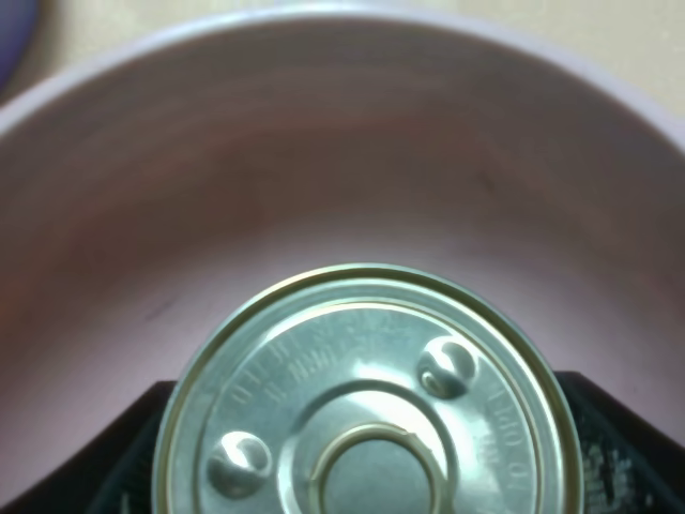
Q: Depth reading at the can at (x=370, y=407)? (Unit: centimetres) Format: JSON
A: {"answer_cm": 9.2}
Q: Depth check: which is nearer the camera, the spot at pixel (x=671, y=174) or the spot at pixel (x=576, y=254)? Format: JSON
A: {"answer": "spot at pixel (x=671, y=174)"}
Q: how far away is the spot at pixel (x=283, y=152) from the camera in this shot
(Unit: centimetres) Format: JSON
A: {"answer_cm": 12.9}
Q: Guess how far the spot at pixel (x=665, y=198) is from the lens. (Unit: centimetres) Format: JSON
A: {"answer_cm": 10.2}
Q: Tell me how much more distant the spot at pixel (x=331, y=223) is than the spot at pixel (x=32, y=429). (Unit: centimetres) Format: JSON
A: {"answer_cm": 2.0}
Q: I want to know how far the spot at pixel (x=233, y=396) is from the camera. (Unit: centimetres) Format: JSON
A: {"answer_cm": 9.2}
Q: What's the length of the vector from the spot at pixel (x=233, y=396) to the can at (x=370, y=407)? (Unit: centimetres) Format: JSON
A: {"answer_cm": 1.9}
Q: Let me check the distance from the spot at pixel (x=576, y=254) to the spot at pixel (x=331, y=223). (Unit: centimetres) Format: JSON
A: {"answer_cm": 5.2}
